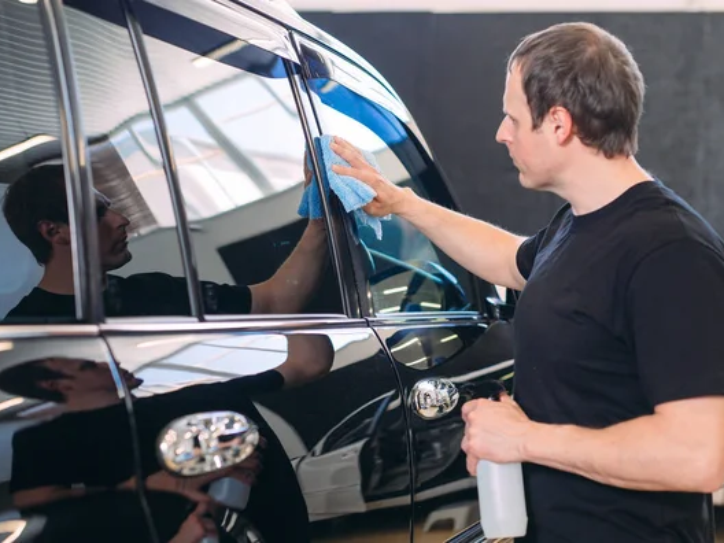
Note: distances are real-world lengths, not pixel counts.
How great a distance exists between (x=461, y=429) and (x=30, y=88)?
4.23ft

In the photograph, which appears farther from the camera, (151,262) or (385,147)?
(385,147)

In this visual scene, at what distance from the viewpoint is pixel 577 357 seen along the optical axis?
4.88 feet

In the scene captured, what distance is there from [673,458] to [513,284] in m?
0.94

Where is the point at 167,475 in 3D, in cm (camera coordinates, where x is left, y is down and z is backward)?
(28, 29, -121)

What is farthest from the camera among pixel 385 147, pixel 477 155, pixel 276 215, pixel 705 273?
pixel 477 155

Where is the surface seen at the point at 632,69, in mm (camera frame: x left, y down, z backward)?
(-507, -379, -1557)

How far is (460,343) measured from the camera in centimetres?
227

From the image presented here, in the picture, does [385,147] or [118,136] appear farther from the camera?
[385,147]

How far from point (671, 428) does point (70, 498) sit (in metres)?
0.90

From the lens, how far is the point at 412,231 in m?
2.57

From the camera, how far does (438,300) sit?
2504 millimetres

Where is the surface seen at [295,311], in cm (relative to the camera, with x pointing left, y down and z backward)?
(14, 8, -173)

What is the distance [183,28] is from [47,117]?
1.21ft

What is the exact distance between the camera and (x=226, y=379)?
4.48 feet

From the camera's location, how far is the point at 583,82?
151 centimetres

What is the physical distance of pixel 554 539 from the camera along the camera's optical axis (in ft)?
5.15

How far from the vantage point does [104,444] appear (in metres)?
1.14

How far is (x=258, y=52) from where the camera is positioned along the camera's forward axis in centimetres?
178

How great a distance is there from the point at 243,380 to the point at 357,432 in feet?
1.22

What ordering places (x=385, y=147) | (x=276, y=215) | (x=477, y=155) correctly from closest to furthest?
(x=276, y=215)
(x=385, y=147)
(x=477, y=155)

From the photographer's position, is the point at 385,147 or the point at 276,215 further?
the point at 385,147

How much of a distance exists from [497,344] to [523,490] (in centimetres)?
91
